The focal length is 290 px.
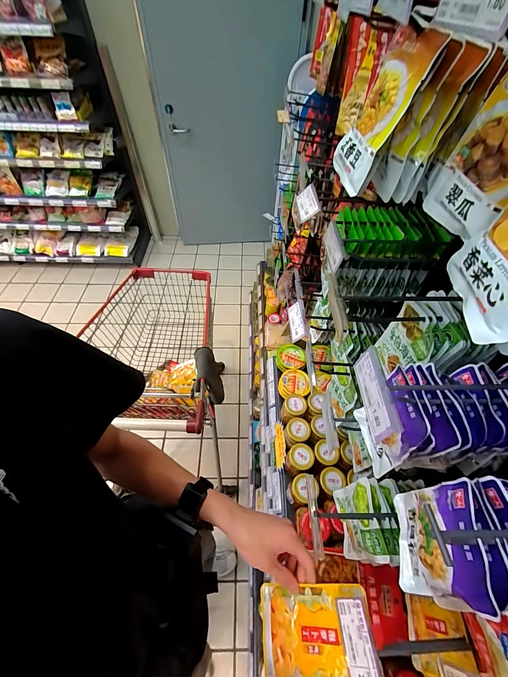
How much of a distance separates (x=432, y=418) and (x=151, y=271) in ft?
3.869

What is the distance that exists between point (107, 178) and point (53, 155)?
0.307 metres

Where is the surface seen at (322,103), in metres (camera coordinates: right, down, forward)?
(0.259, -0.888, 1.086)

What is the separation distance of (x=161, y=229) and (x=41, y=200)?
0.851 meters

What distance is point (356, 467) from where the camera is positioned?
2.025 ft

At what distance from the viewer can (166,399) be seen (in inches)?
36.90

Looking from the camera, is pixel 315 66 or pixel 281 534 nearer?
pixel 281 534

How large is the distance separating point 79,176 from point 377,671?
2.452 m

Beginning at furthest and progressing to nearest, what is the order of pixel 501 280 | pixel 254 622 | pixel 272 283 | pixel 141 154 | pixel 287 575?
1. pixel 141 154
2. pixel 272 283
3. pixel 254 622
4. pixel 287 575
5. pixel 501 280

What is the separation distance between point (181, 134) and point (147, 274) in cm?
115.3

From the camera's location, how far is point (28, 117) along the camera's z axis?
1.535 meters

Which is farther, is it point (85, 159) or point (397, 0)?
point (85, 159)

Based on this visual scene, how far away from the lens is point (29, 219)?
200.0 centimetres

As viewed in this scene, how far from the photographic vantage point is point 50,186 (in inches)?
73.26

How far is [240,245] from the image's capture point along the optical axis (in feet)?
8.407

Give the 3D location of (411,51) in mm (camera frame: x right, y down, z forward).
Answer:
(167, -303, 304)

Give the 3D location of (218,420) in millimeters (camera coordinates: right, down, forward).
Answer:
(-207, 478, 1679)

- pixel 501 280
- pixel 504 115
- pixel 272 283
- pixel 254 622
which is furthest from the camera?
pixel 272 283

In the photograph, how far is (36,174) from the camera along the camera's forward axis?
1.816 metres

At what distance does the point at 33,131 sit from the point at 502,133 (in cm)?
218.1

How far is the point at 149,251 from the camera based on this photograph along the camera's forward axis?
2531 millimetres

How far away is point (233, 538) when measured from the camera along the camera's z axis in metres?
0.416

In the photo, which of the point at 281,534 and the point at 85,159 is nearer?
the point at 281,534
